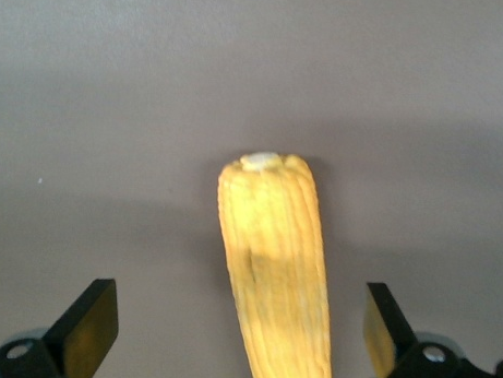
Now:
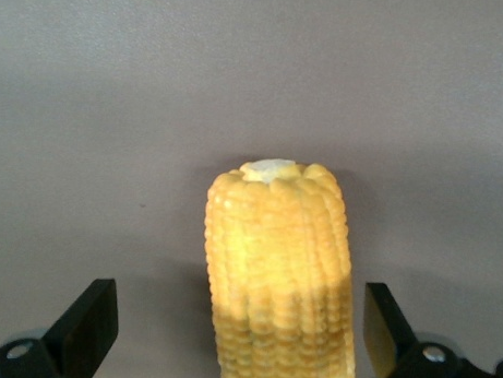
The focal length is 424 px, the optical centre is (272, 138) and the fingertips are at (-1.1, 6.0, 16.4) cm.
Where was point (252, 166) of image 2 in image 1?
[248, 159]
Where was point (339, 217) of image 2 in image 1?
[312, 198]
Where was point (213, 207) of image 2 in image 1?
[223, 192]
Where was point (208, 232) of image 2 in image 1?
[221, 211]
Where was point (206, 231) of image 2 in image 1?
[220, 213]
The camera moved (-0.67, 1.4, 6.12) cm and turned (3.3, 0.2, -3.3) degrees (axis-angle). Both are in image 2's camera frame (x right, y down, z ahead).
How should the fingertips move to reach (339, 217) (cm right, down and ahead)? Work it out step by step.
Match in image 1: (312, 198)
Lens distortion: small
With the camera's turn undone = (312, 198) rotated by (-3.3, -0.2, 3.3) degrees = (307, 225)
Disparity in x = 307 - 339 = -32 px
Pixels from centre = 307 - 272 = 35 px
Depth = (focal length · move right - pixels from centre · move ahead) / disparity = (424 · (-0.67) - 35 · 6.12) / (-32) = (-284.08 - 214.2) / (-32) = -498.28 / (-32) = 15.6 cm
Right of the camera = (x - centre x) · depth / focal length = (339 - 272) · 15.6 / 424 = 2.5 cm
Down from the camera = (y - centre y) · depth / focal length = (217 - 138) · 15.6 / 424 = 2.9 cm
From the fingertips = (right, down, depth) - fingertips = (2.5, 2.9, 15.6) - (-1.1, 6.0, 16.4) = (3.6, -3.1, -0.8) cm
Between the fingers? no
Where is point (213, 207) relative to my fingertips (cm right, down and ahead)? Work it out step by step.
Match in image 1: (223, 192)
Lens distortion: small
With the camera's turn undone = (223, 192) rotated by (-3.3, -0.2, 3.3) degrees = (217, 214)
Disparity in y = 214 - 207 = 7 px, too small to triangulate
Depth by eye ≈ 14.5 cm
Right of the camera = (x - centre x) · depth / focal length = (213 - 272) · 14.5 / 424 = -2.0 cm
Down from the camera = (y - centre y) · depth / focal length = (207 - 138) · 14.5 / 424 = 2.4 cm
From the fingertips = (right, down, depth) - fingertips = (-2.0, 2.4, 14.5) - (-1.1, 6.0, 16.4) = (-0.9, -3.6, -1.9) cm
Between the fingers? no
